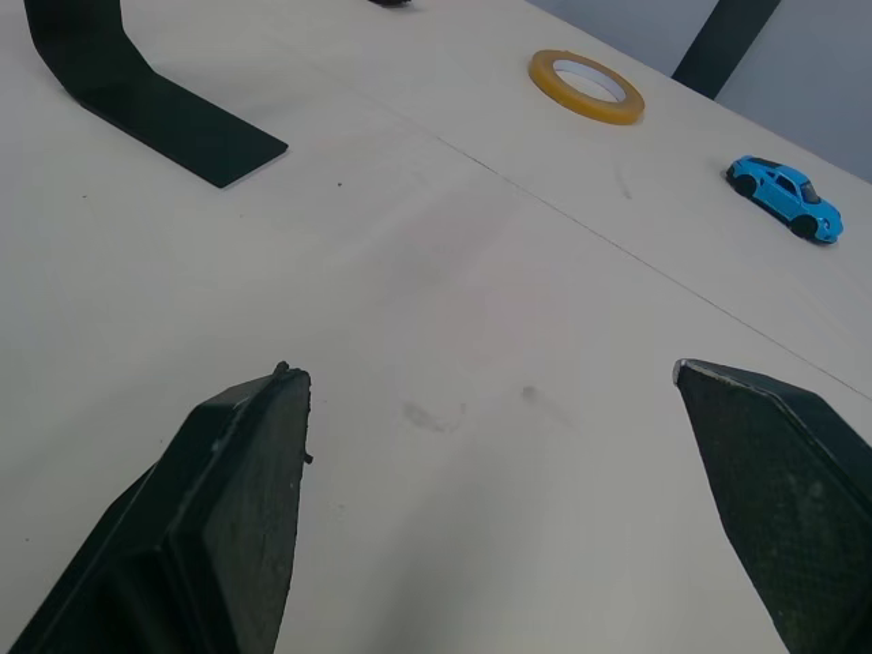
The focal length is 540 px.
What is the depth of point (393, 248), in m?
0.268
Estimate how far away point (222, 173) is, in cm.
26.6
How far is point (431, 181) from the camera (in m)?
0.322
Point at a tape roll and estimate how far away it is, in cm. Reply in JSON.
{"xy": [549, 61], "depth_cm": 50.7}
